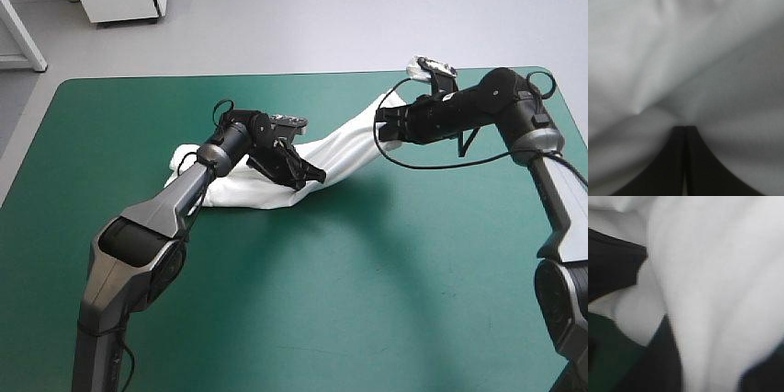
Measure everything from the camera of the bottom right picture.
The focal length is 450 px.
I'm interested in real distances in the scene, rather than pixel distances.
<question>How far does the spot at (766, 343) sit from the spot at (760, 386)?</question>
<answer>About 15 millimeters</answer>
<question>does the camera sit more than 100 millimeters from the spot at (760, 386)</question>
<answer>No</answer>
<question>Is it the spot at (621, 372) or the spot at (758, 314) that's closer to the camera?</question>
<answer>The spot at (758, 314)</answer>
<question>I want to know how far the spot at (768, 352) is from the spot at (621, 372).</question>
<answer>About 263 millimeters</answer>
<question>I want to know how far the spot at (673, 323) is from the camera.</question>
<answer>About 106 millimeters</answer>
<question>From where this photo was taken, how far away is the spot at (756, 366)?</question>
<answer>About 94 millimeters</answer>
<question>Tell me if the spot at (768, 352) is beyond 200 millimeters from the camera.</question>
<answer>No</answer>
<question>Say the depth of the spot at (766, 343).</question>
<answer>About 99 millimeters</answer>
